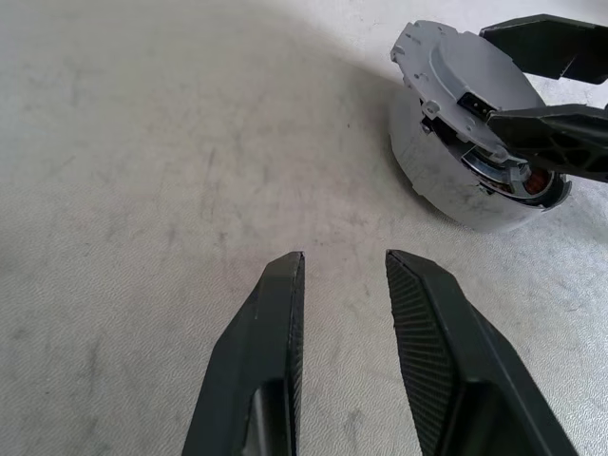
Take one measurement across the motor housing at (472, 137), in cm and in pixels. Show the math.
Actual size ≈ 10.1 cm
Edges: (435, 22), (502, 231)
Apparent size = √((502 - 435)² + (231 - 22)²) = 219 px
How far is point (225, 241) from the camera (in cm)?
12.9
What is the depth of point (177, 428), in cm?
10.0
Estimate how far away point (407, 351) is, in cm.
8.9
